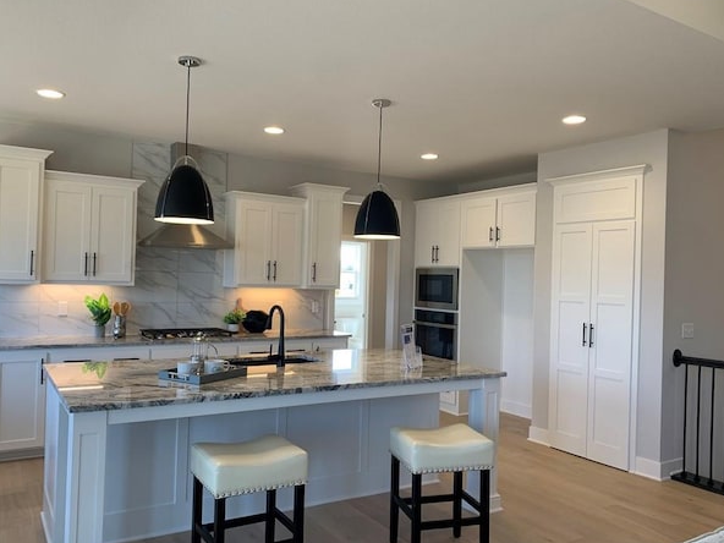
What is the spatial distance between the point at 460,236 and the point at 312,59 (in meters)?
3.48

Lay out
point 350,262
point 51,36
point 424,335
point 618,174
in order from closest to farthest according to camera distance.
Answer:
point 51,36, point 618,174, point 424,335, point 350,262

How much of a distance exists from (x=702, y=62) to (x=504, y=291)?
368 cm

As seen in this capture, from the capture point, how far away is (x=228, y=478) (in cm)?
250

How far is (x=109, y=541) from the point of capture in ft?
9.88

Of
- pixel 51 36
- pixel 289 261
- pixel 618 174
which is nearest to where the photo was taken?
pixel 51 36

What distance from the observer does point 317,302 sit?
6.31 metres

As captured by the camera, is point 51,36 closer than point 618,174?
Yes

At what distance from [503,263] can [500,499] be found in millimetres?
3288

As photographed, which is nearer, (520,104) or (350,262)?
(520,104)

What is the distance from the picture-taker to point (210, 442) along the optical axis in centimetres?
324

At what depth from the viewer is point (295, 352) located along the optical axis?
13.6ft

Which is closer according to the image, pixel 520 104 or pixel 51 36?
pixel 51 36

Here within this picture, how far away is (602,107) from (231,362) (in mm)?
2950

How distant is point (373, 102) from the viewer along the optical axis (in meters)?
3.97

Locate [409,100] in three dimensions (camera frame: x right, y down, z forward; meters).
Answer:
(0.31, -1.14, 3.95)

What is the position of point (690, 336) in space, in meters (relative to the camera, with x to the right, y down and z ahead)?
(2.58, 0.52, 4.66)

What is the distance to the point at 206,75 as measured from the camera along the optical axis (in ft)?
11.5

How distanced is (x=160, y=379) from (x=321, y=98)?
2.11 m

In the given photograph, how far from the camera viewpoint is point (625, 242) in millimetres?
4693

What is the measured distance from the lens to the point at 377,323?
8.70m

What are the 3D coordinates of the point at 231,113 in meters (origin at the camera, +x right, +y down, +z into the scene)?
(-0.96, -1.17, 4.32)

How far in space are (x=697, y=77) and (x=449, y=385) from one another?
2.29 meters
